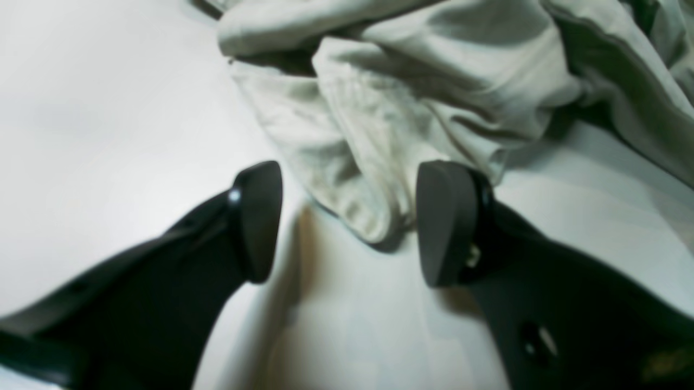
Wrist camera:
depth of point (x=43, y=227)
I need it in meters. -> I'd say 0.117 m.
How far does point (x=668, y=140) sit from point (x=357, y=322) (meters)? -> It's about 0.181 m.
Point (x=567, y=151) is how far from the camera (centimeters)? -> About 15.2 cm from the camera.
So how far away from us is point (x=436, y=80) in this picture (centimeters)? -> Depth: 13.3 cm.
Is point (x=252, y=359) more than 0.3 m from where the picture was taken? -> No.
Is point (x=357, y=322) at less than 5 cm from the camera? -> No.
